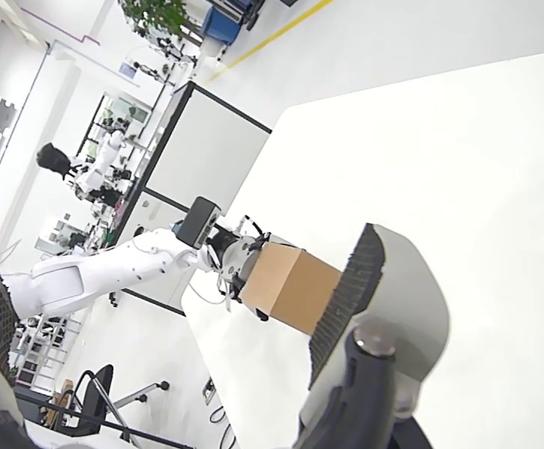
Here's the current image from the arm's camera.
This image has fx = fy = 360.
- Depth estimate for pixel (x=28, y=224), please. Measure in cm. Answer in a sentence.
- Seen from the camera, pixel (x=28, y=224) lies at a depth of 512.8 centimetres.
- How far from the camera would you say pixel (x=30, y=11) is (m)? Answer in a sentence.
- From where the picture was taken, pixel (x=30, y=11) is about 5.141 metres away.
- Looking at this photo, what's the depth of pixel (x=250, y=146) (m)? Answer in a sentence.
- Pixel (x=250, y=146) sits 1.248 metres from the camera.
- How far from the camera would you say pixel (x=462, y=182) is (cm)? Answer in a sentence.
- The camera sees pixel (x=462, y=182) at a depth of 43.6 centimetres.
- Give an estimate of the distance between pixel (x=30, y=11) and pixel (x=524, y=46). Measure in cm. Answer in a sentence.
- The Euclidean distance from pixel (x=30, y=11) to pixel (x=524, y=46) measures 672.2 centimetres.
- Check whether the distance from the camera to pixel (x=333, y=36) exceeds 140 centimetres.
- Yep
